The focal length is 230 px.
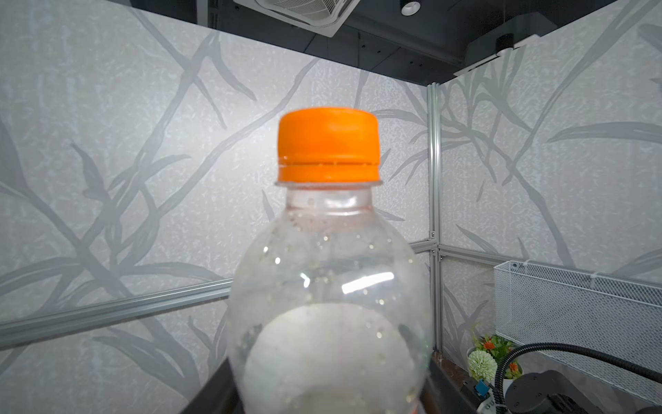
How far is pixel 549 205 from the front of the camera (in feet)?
2.039

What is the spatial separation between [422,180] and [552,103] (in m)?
0.396

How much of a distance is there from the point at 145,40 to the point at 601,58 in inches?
39.27

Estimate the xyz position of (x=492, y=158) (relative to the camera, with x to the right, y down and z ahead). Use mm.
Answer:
(515, -142, 732)

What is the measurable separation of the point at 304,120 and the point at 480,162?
0.864m

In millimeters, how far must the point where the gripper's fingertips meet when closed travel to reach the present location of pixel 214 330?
580

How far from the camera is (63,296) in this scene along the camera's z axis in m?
0.425

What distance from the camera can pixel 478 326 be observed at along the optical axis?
79.6 cm

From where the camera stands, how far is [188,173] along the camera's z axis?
51.8 cm

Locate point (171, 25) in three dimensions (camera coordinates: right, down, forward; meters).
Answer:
(-0.333, -0.356, 0.489)

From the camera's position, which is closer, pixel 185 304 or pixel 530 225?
pixel 185 304

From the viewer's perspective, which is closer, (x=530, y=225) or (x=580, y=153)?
(x=580, y=153)

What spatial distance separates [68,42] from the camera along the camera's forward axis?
41.8cm

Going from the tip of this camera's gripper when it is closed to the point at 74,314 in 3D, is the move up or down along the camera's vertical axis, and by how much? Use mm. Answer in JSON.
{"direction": "down", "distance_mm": 131}

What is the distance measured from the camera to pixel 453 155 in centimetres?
84.1

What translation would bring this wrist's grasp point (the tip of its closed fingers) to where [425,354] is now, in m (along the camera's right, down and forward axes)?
(0.029, -0.010, -0.026)

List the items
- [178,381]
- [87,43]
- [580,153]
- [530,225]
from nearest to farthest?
[87,43], [178,381], [580,153], [530,225]

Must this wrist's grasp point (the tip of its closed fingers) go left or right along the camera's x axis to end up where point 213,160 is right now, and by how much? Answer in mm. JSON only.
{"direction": "left", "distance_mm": 271}

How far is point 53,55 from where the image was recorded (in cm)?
41.0

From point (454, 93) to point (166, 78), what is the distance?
87.1cm

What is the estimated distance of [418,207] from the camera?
878 millimetres

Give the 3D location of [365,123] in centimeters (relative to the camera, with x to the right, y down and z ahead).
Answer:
(1.1, -2.4, 7.2)

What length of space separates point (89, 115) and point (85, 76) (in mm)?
67

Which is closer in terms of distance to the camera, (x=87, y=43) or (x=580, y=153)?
(x=87, y=43)

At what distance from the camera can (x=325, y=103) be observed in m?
0.675

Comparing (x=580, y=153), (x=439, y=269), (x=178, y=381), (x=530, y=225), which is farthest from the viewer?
(x=439, y=269)

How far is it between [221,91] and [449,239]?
855mm
